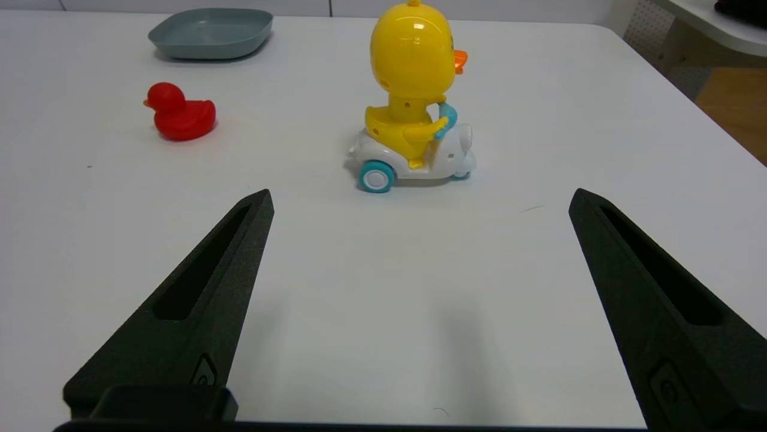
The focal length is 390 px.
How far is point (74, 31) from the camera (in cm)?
52.3
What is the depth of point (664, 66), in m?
0.784
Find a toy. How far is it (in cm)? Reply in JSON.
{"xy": [184, 117], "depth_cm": 32.2}
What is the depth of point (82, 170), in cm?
30.0
